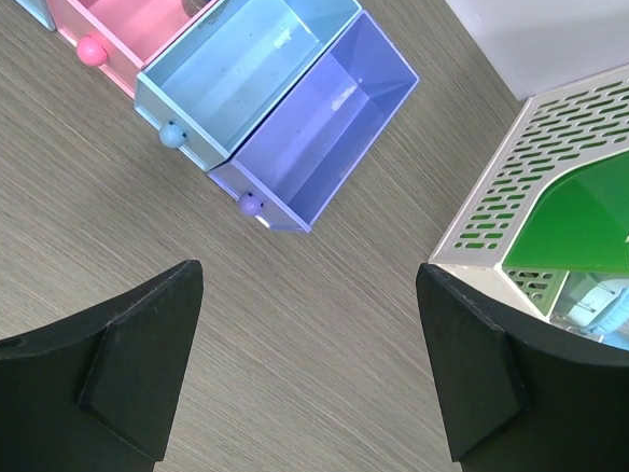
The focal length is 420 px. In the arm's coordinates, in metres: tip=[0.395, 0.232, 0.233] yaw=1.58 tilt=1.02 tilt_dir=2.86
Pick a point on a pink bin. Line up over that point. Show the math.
Pink bin: pixel (117, 11)
Spot straight below the gripper: (200, 262)
Gap right in the image ~ -0.069 m
Gap up in the image ~ 0.189 m
Image right, in the arm's axes = (cos(yaw), sin(yaw)) = (cos(1.58), sin(1.58)) = (-0.009, 1.000)
Image up, in the arm's axes = (-sin(yaw), cos(yaw)) = (-1.000, -0.009)
Move = gap right * image right + gap up * image up = -0.069 * (-0.009, 1.000) + 0.189 * (-1.000, -0.009) = (-0.188, -0.071) m
Goal = tip + move = (0.395, 0.232) + (-0.188, -0.071) = (0.207, 0.161) m
Distance to move = sqrt((-0.188)**2 + (-0.071)**2) = 0.201 m
Lined up before the move (within 0.02 m)? 0.201 >= 0.02, so no
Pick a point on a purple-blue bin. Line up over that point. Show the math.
Purple-blue bin: pixel (288, 171)
Spot straight below the gripper: (200, 262)
Gap right in the image ~ 0.073 m
Gap up in the image ~ 0.078 m
Image right, in the arm's axes = (cos(yaw), sin(yaw)) = (cos(1.58), sin(1.58)) = (-0.009, 1.000)
Image up, in the arm's axes = (-sin(yaw), cos(yaw)) = (-1.000, -0.009)
Move = gap right * image right + gap up * image up = 0.073 * (-0.009, 1.000) + 0.078 * (-1.000, -0.009) = (-0.079, 0.072) m
Goal = tip + move = (0.395, 0.232) + (-0.079, 0.072) = (0.316, 0.304) m
Distance to move = sqrt((-0.079)**2 + 0.072**2) = 0.107 m
Lined up before the move (within 0.02 m)? 0.107 >= 0.02, so no
